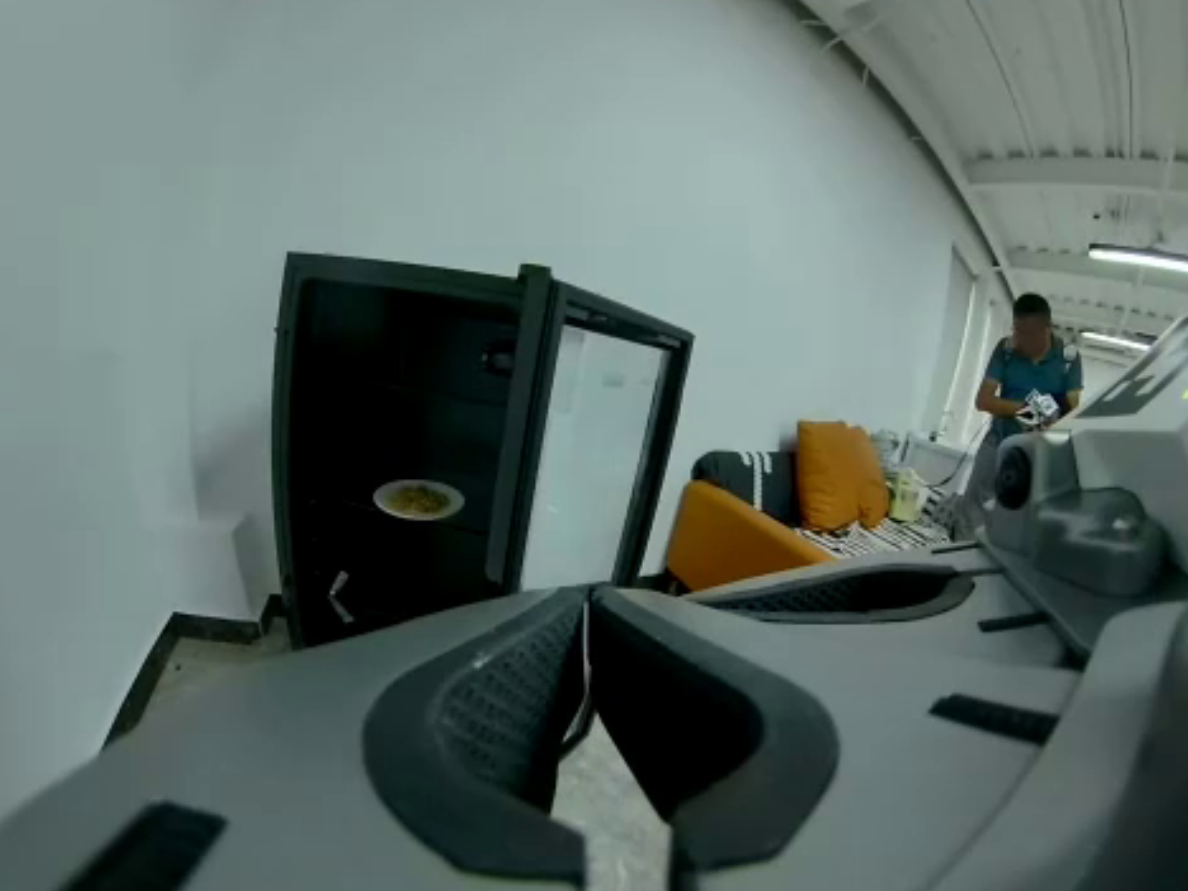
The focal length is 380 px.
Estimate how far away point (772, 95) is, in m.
1.256
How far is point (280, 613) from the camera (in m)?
0.915
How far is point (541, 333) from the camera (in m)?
0.408
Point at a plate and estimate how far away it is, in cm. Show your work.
Position in the image: (379, 496)
Endpoints: (374, 500), (463, 500)
Size in the image = 463 - 374 = 89 px
True size ~ 15.6 cm
Distance = focal length * true size / size in the image = 380 * 15.6 / 89 = 66.6 cm
